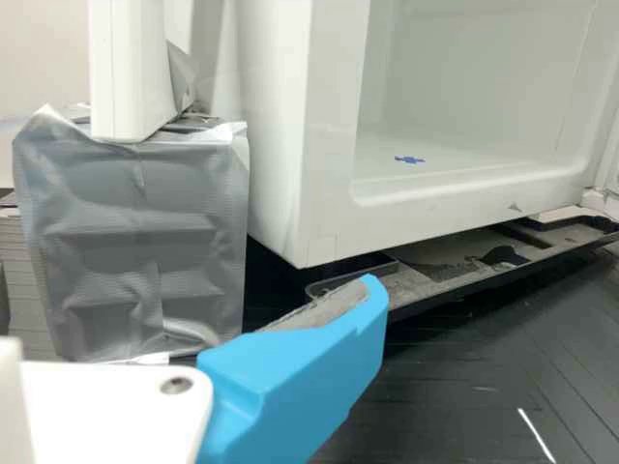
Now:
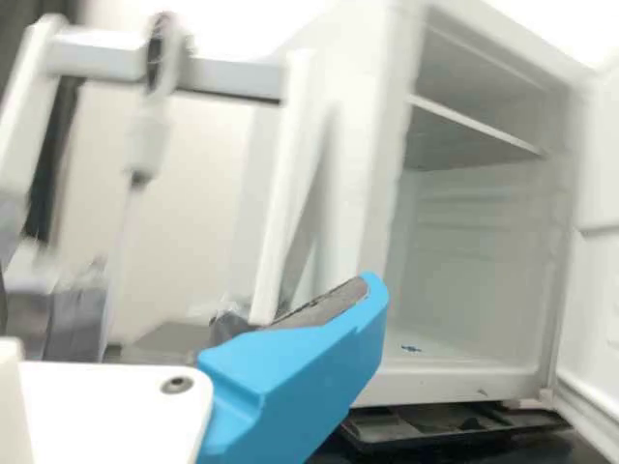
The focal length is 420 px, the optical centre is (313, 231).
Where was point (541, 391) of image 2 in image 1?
[586, 194]
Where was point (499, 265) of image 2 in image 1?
[540, 15]
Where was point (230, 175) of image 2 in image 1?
out of view
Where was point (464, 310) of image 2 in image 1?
[479, 97]
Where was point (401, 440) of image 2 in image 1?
[408, 302]
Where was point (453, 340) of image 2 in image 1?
[461, 142]
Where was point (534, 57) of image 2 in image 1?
out of view
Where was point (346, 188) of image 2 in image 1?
out of view
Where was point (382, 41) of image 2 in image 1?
out of view
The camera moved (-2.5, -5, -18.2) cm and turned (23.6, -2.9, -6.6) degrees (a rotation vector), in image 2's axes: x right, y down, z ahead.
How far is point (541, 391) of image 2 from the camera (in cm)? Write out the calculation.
In image 1: (586, 194)
Lens distortion: small
Corrected for the turn = (586, 194) rotated by (-23.6, 2.9, 6.6) degrees = (630, 411)
Parallax in x = 630 - 541 = 89 px
Pixels from centre = 630 - 313 = 317 px
Depth = (focal length * move right - pixels from centre * move ahead) / parallax = (420 * (-2.5) - 317 * (-18.2)) / 89 = (-1050 - (-5769.4)) / 89 = 4719.4 / 89 = 53.0 cm
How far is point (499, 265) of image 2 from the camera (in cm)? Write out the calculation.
In image 1: (540, 15)
Lens distortion: small
Corrected for the turn = (540, 15) rotated by (-23.6, 2.9, 6.6) degrees = (556, 227)
Parallax in x = 556 - 499 = 57 px
Pixels from centre = 556 - 313 = 243 px
Depth = (focal length * move right - pixels from centre * move ahead) / parallax = (420 * (-2.5) - 243 * (-18.2)) / 57 = (-1050 - (-4422.6)) / 57 = 3372.6 / 57 = 59.2 cm
